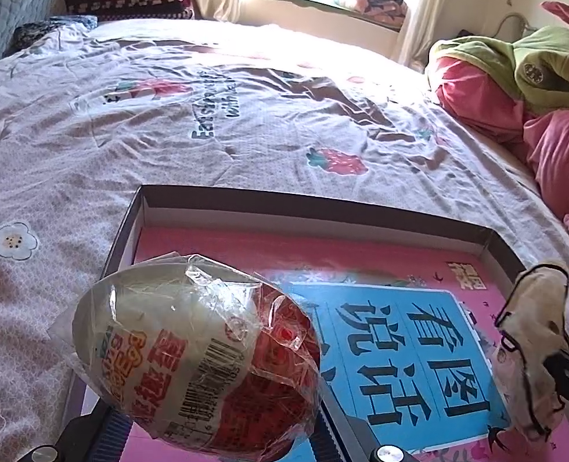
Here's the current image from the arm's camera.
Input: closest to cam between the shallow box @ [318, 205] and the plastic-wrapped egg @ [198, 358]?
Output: the plastic-wrapped egg
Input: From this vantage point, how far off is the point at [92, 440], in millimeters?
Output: 66mm
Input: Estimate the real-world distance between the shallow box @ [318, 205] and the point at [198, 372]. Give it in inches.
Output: 8in
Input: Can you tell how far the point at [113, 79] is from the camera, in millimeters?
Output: 463mm
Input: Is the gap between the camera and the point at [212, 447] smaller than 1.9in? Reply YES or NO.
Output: NO
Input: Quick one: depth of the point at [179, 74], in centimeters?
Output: 52cm
